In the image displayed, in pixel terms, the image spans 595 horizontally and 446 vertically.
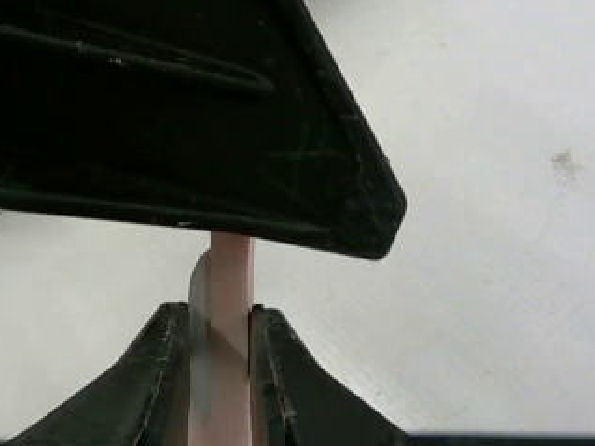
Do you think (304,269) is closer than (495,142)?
Yes

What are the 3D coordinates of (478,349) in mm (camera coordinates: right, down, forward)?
(89, 63, 377)

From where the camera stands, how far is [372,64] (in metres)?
0.477

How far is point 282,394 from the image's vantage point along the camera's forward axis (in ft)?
0.313

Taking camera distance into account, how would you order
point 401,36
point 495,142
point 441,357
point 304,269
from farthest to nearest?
point 401,36, point 495,142, point 304,269, point 441,357

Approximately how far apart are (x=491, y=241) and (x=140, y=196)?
1.048 ft

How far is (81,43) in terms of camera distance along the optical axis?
0.103 metres

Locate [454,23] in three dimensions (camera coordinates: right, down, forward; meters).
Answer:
(0.101, -0.130, 0.490)

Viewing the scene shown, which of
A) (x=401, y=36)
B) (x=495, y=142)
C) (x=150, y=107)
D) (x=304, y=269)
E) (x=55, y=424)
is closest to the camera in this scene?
(x=55, y=424)

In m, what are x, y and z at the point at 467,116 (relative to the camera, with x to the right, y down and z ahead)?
(0.100, -0.064, 0.451)

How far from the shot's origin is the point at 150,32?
105 mm

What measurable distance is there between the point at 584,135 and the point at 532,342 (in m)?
0.133

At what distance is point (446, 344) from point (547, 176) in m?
0.117

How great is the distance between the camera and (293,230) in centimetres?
12.3

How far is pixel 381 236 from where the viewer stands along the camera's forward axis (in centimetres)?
12.7

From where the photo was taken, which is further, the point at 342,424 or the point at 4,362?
the point at 4,362

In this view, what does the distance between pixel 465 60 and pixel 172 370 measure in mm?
405

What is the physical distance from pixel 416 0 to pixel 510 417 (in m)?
0.281

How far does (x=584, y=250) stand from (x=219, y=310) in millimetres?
306

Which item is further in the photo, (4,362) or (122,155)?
(4,362)

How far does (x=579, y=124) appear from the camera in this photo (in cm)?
44.1

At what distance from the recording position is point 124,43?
4.12 inches

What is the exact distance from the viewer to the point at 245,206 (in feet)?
0.392
